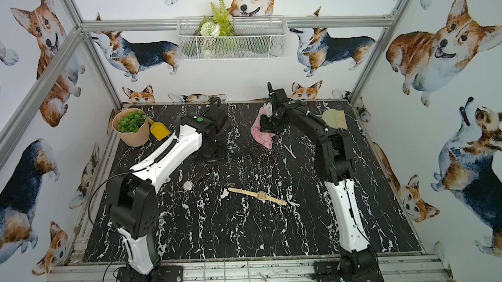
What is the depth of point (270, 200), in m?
0.913
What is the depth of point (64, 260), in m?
0.834
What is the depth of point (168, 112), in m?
1.211
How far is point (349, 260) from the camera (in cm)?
66.5
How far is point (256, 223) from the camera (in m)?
0.864
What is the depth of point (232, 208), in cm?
90.0
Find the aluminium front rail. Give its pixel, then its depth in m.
(79, 279), 0.761 m
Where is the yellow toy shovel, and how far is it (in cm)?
(160, 132), 111.8 cm
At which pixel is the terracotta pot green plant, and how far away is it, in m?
(132, 125), 0.966 m
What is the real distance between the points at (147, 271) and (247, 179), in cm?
46.8
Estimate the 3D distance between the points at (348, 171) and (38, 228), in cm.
88.1
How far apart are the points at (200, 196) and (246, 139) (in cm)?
32.5
